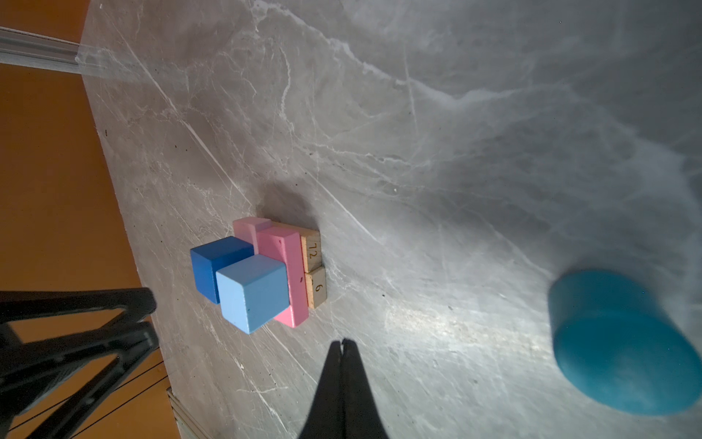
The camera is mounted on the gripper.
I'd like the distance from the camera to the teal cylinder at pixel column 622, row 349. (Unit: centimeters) about 6.9 centimeters
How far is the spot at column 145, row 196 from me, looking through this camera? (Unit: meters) about 0.397 meters
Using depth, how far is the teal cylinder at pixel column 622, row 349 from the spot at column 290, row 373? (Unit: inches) about 9.3 inches
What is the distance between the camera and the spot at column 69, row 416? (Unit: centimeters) about 11.0 centimeters
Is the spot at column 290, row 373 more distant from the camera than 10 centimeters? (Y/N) Y
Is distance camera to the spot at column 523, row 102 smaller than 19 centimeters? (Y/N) Y
